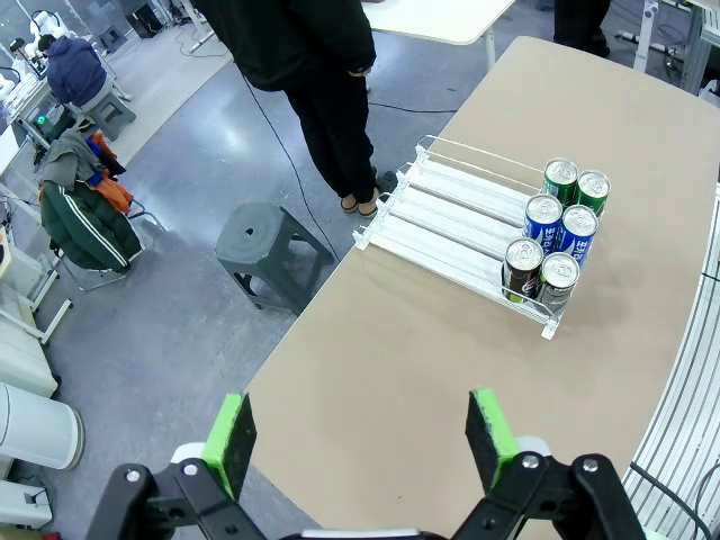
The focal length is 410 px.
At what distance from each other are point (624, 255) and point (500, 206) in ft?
0.801

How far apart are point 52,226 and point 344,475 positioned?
196.4 centimetres

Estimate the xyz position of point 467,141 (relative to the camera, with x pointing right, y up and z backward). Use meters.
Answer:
(0.217, 0.271, -0.789)

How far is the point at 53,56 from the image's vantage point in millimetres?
2306

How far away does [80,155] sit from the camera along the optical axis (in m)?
1.620

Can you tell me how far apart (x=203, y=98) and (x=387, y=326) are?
9.752 feet

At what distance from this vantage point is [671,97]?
70.7cm

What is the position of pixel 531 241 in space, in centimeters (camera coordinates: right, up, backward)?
(23.2, 4.2, -52.1)

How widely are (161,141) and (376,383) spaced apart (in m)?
2.906

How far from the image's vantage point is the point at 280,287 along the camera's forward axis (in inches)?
59.93

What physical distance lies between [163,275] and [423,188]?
181.2 cm

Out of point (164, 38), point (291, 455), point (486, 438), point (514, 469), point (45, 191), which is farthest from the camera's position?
point (164, 38)

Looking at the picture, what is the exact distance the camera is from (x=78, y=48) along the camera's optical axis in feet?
7.715

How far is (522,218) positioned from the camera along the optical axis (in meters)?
0.672

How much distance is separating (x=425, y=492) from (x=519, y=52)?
1012mm

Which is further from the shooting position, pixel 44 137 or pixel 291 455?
pixel 44 137

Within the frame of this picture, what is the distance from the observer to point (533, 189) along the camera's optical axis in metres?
0.696

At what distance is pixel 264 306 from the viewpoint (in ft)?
5.920

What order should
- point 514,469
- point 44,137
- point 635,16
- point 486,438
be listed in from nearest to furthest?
point 514,469 → point 486,438 → point 635,16 → point 44,137

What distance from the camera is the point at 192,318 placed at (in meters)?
1.883

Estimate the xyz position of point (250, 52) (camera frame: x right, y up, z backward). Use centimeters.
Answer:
(-33.1, 64.8, -104.1)

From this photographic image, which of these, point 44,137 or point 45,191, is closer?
point 45,191

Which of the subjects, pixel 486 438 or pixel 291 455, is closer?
pixel 486 438
